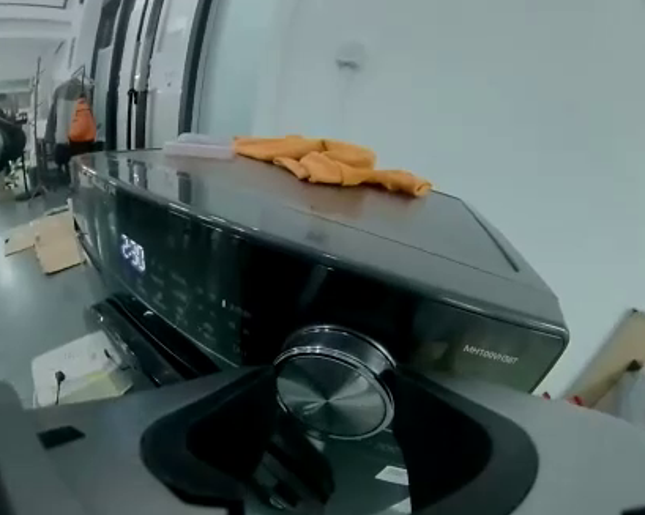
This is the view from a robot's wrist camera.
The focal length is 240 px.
Which object lies further away from the lens, the surface at column 232, row 386 or the surface at column 484, row 303? Use a full sentence.
Comparing the surface at column 484, row 303 and the surface at column 232, row 386, the more distant object is the surface at column 484, row 303.
how far away is the surface at column 292, row 122 from the camera in this shot
Use a full sentence.
Seen from the camera, the surface at column 292, row 122 lies at a depth of 881 mm.
From where this photo was taken, how far away is the dial seen at column 331, row 385? Use a full sentence.
The dial seen at column 331, row 385 appears at a camera distance of 100 mm.
What's the camera's distance to the surface at column 371, row 419? Use a full sentence.
Relative to the camera, the surface at column 371, row 419 sits at a depth of 100 mm.
how about the surface at column 451, row 191, is it farther than 400 mm from the camera
Yes
Distance of the surface at column 156, row 378 from the lens? Use a full sentence.
From where the picture was taken, the surface at column 156, row 378 is about 179 mm away.
